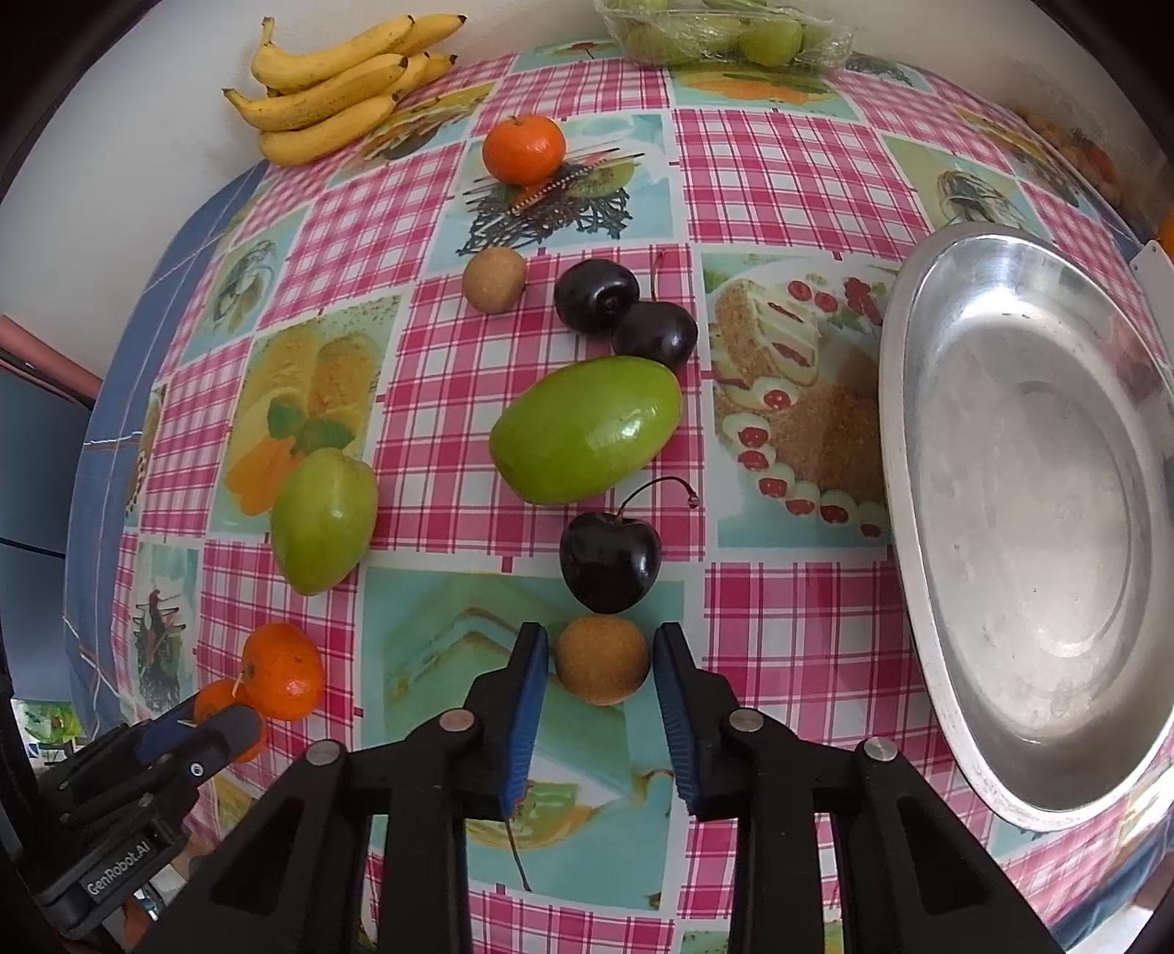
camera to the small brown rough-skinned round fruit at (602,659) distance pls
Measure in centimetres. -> 11.3
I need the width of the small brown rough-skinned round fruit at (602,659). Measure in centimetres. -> 2.5
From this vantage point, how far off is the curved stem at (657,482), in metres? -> 0.139
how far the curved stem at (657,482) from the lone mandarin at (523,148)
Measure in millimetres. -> 166
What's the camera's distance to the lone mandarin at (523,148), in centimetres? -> 15.3
